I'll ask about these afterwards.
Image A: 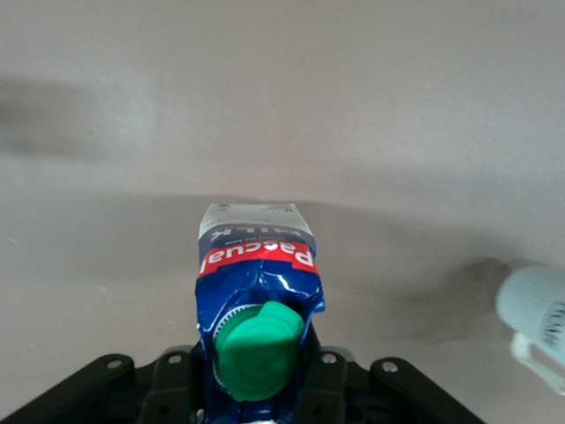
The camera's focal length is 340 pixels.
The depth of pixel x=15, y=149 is 35.3 centimetres.
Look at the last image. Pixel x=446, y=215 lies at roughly 39.9 centimetres from the camera.
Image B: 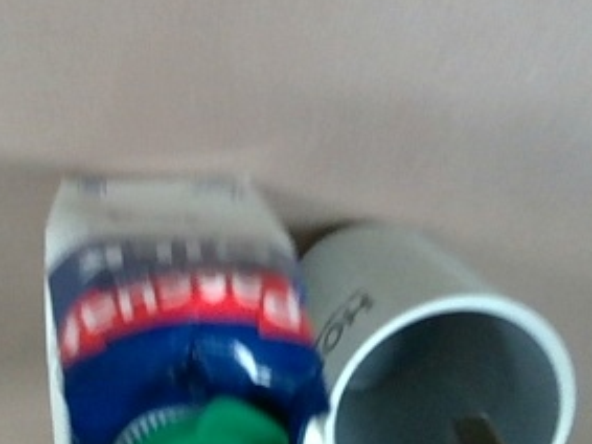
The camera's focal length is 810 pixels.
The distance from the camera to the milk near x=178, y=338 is 19.1 centimetres.
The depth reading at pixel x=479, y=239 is 35.8 centimetres.
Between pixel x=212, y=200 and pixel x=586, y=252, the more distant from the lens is pixel x=586, y=252.
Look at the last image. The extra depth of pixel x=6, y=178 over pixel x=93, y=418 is 12.3 centimetres.
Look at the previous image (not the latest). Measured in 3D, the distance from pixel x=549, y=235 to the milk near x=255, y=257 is 43.3 centimetres.
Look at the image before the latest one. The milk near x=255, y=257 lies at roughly 13.9 centimetres from the camera.
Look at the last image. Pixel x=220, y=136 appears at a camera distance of 32.2 centimetres.
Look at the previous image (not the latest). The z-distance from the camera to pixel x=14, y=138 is 35.0 centimetres.
